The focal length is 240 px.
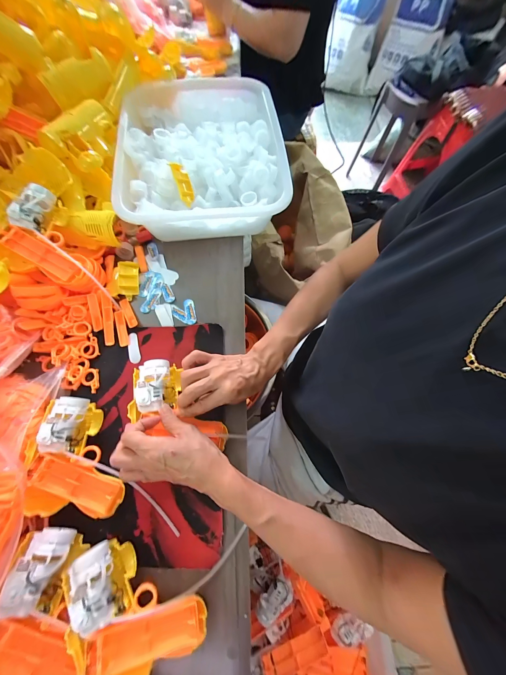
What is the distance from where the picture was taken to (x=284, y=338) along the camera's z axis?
348 mm

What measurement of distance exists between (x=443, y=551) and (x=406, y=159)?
171.3cm

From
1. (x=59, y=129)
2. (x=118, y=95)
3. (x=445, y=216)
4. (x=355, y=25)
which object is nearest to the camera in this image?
(x=445, y=216)

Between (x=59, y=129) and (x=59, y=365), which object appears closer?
(x=59, y=365)

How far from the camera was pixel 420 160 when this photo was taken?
1331 millimetres

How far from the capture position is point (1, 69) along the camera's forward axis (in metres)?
0.402

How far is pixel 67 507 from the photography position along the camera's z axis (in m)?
0.297

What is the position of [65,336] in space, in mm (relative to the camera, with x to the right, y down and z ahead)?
(-295, -2, 373)

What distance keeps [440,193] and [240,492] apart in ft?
1.127

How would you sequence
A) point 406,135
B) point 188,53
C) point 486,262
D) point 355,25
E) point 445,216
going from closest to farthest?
point 486,262, point 445,216, point 188,53, point 406,135, point 355,25

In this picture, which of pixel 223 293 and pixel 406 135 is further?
pixel 406 135

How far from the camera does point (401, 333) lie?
0.635ft

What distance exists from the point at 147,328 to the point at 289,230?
0.726 metres

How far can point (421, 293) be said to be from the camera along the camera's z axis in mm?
187

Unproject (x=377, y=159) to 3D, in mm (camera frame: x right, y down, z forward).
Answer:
(797, -1137, 1514)

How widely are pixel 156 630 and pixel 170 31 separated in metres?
1.211

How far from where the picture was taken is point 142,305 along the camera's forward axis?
0.413 meters

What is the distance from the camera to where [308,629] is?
405 mm

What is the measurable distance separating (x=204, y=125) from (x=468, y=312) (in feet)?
1.837

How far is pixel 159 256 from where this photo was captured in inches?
17.45

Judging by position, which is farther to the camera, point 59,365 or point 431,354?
point 59,365

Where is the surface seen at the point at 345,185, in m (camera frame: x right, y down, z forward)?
(0.588, -0.967, 1.500)

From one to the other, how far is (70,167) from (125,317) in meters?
0.289
